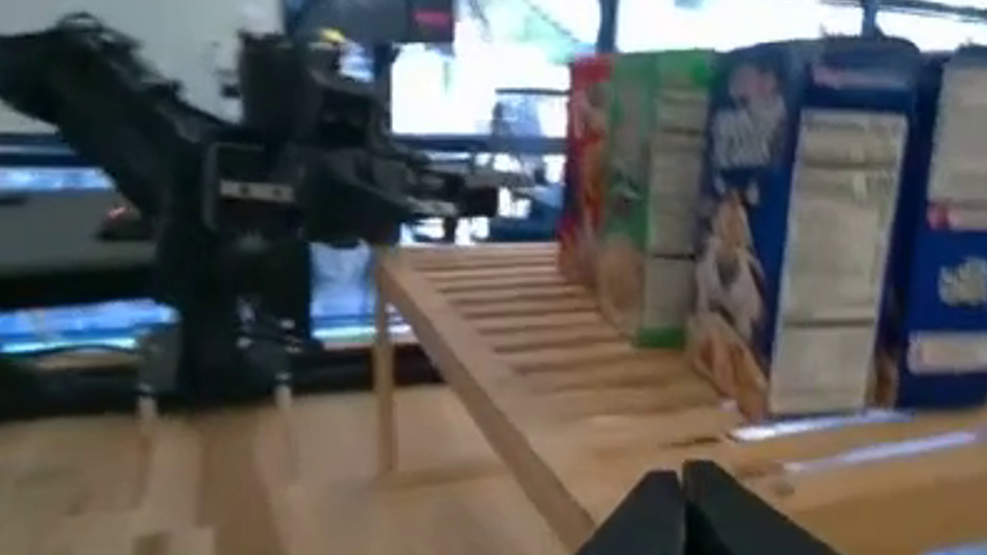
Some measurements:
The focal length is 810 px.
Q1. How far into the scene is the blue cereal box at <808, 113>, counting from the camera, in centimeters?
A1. Maybe 24.2 cm.

